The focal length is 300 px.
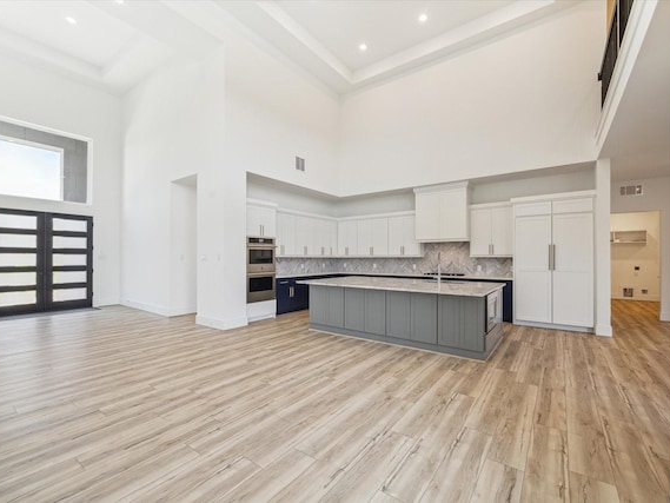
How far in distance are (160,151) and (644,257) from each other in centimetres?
1342

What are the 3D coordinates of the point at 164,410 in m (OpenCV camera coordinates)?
(-1.45, 1.36, 2.64)

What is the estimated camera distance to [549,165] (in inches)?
216

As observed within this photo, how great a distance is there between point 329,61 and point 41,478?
792 cm

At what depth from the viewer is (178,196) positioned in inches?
276

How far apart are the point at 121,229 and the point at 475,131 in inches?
371

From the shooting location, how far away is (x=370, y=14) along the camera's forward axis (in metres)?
5.88

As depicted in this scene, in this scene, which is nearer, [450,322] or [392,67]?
[450,322]

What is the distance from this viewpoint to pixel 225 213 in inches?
219

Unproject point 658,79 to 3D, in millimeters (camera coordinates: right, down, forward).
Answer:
(3241, -1717, 2882)

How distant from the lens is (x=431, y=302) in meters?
4.08

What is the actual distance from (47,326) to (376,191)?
733 cm

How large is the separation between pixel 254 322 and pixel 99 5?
18.9 ft

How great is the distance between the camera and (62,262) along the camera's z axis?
7780mm

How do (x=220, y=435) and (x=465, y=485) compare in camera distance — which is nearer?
(x=465, y=485)

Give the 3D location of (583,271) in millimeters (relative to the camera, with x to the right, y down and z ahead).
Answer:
(4389, 352, 5137)

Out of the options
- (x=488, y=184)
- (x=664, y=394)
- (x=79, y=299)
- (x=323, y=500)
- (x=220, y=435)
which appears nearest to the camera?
(x=323, y=500)

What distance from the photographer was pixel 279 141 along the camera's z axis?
21.8 feet

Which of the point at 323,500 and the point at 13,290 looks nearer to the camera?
the point at 323,500

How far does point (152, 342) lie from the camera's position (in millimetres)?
4801

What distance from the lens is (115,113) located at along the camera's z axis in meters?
8.77

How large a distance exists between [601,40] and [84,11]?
9.54 metres

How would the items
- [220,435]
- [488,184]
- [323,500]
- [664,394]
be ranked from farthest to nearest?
[488,184] > [664,394] > [220,435] > [323,500]
